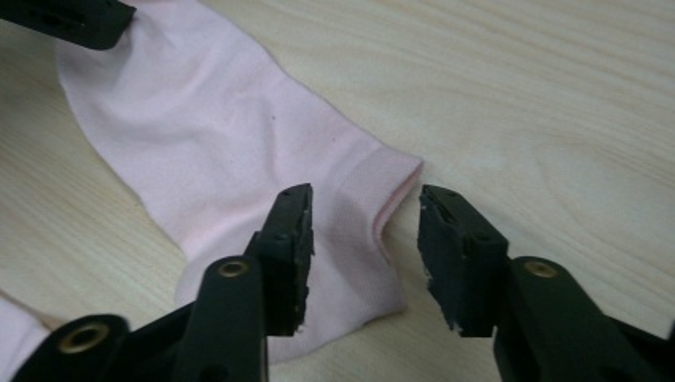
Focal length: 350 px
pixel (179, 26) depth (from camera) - 0.16 m
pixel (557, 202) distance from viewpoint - 0.12 m
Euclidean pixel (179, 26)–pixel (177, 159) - 0.07 m
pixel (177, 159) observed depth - 0.14 m
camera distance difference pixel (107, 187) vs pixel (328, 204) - 0.03 m
